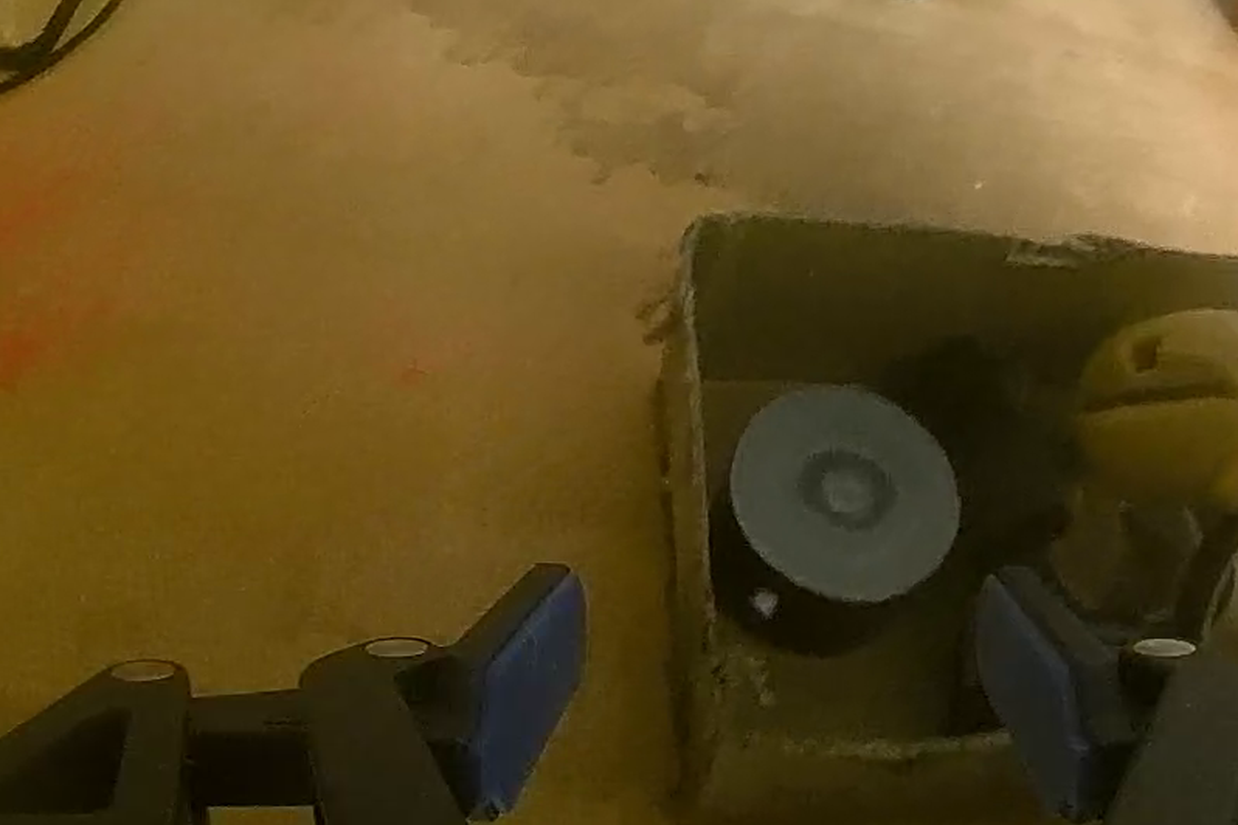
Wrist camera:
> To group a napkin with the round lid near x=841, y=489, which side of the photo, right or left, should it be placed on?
right
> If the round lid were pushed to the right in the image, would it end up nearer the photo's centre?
no
